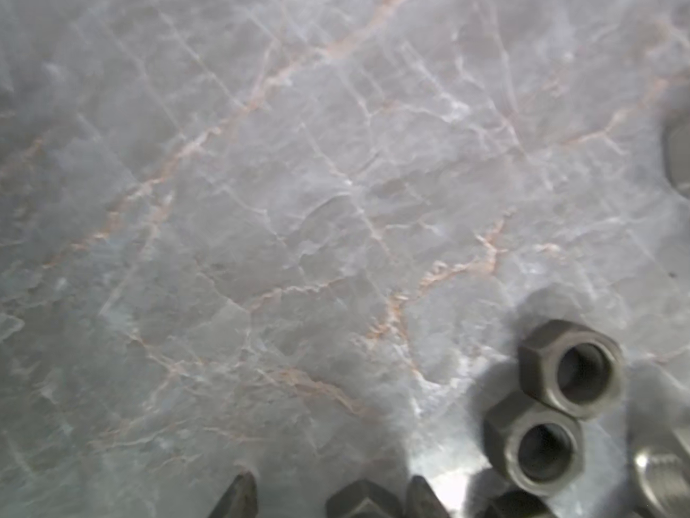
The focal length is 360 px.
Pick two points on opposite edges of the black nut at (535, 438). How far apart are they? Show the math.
Actual span ~ 2.0 cm
Edge pixels: (513, 484), (551, 408)
Apparent span = sqrt((551 - 513)**2 + (484 - 408)**2) = 85 px
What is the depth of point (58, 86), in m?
0.090
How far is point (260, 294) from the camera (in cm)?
9.4
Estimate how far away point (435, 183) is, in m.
0.094
